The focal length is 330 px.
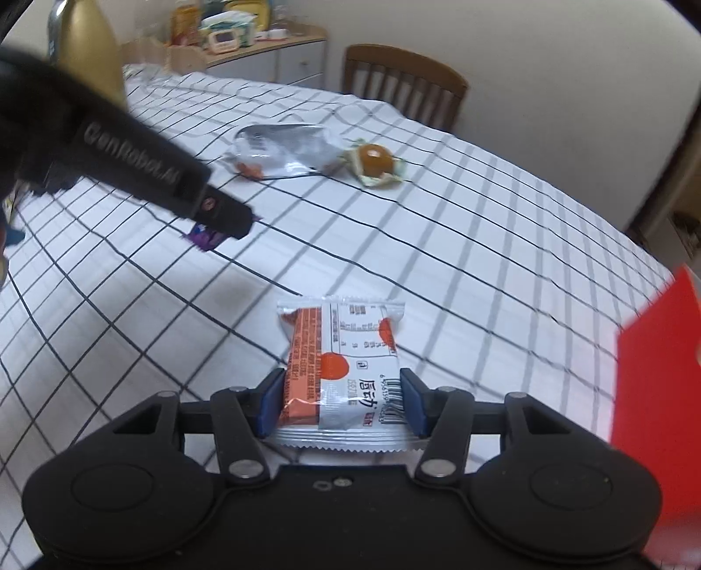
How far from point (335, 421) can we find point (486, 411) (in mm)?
61

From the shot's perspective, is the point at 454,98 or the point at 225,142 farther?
the point at 454,98

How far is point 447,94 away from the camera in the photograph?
34.15 inches

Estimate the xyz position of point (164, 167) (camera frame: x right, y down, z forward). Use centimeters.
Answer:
(-8.2, -6.0, 12.4)

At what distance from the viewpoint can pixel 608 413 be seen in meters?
0.206

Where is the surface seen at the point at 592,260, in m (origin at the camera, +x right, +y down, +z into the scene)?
(0.323, -0.051, 0.334)

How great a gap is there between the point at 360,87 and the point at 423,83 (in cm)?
24.4

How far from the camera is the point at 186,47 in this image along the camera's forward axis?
0.503 meters

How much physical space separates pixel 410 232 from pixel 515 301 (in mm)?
119

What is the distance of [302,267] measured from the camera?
0.842 ft

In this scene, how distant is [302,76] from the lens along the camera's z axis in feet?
2.941

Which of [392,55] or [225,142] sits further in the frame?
[392,55]

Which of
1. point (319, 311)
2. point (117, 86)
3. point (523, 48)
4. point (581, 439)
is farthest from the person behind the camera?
point (523, 48)

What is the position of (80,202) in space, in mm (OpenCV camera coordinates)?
(-309, -113, 276)

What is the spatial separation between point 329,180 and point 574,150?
104.6 centimetres

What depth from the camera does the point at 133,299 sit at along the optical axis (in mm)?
216

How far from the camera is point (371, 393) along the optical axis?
12.8 centimetres

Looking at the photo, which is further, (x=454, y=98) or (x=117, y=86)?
(x=454, y=98)

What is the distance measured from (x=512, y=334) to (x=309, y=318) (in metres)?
0.178

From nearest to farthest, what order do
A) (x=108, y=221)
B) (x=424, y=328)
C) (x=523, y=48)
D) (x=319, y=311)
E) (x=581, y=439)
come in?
(x=581, y=439)
(x=319, y=311)
(x=424, y=328)
(x=108, y=221)
(x=523, y=48)

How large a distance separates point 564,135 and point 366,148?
96.9 centimetres

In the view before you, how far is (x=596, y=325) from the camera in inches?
10.46

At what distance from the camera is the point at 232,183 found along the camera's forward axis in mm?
315
